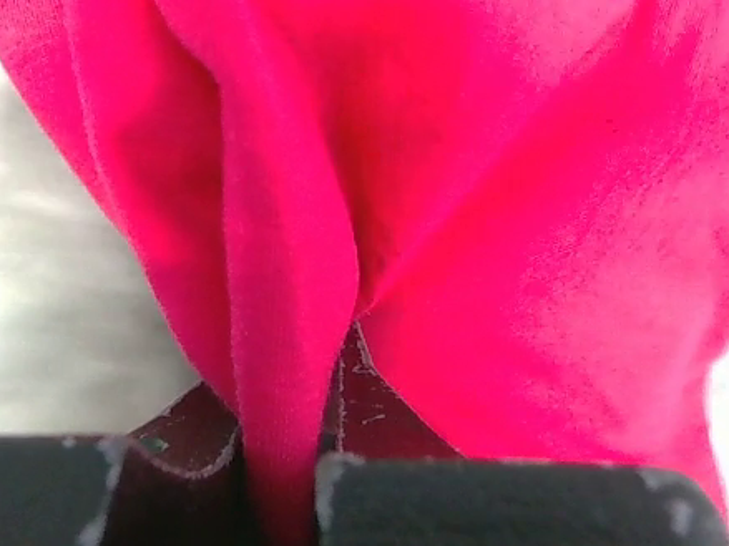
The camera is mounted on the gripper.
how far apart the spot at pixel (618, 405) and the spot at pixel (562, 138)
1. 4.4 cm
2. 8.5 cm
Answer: 2
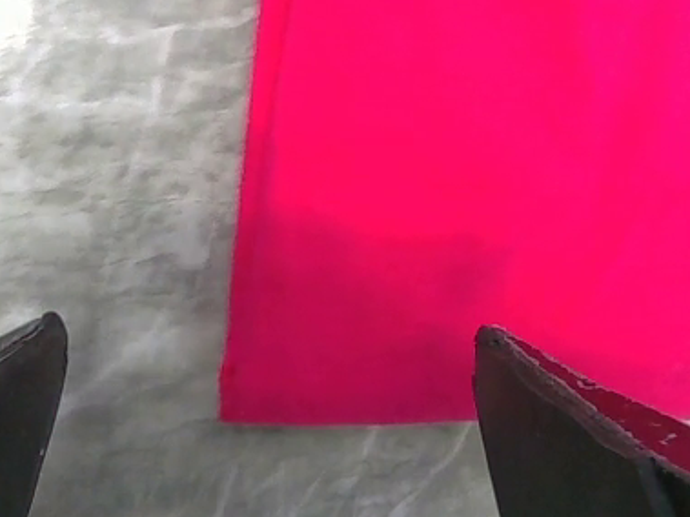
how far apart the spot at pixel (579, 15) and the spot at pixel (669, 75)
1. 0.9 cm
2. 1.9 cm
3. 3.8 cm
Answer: 3
